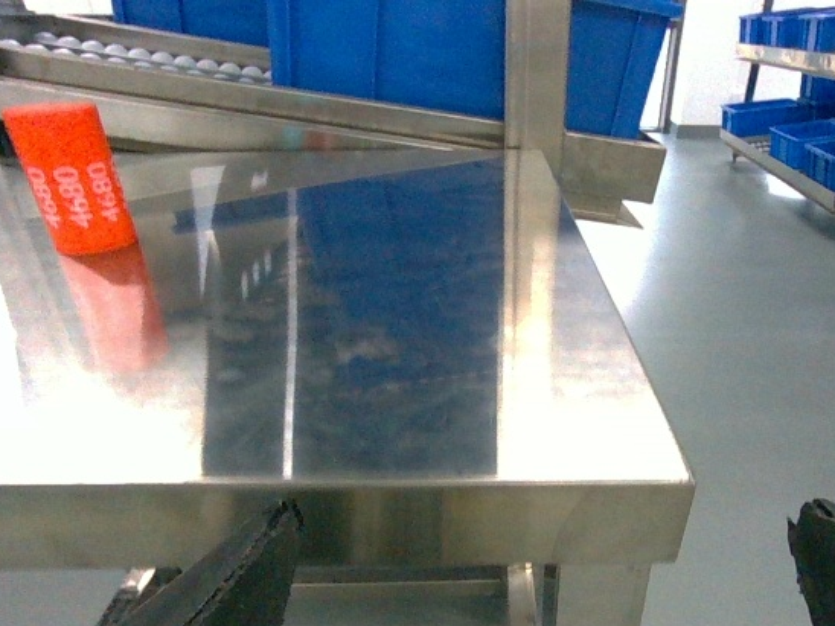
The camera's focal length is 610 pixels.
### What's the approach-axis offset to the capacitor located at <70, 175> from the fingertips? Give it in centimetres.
28.8 centimetres.

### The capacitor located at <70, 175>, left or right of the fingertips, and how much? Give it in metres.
Looks like 0.262 metres to the left.

